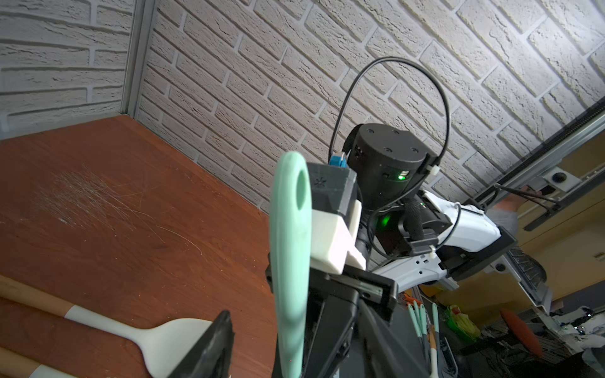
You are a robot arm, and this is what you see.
[request] Along the tool's pointing axis, how far past the tip is the spatula at 164,343 in centimetres? Round it. Answer in JSON.
[reply] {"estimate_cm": 14}
[request] The spatula at 164,343 — how much sideways and how much up or down to line up in centimetres? Round it. Answer in JSON. Use signs: + is right and up.
[reply] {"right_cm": -21, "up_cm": -27}
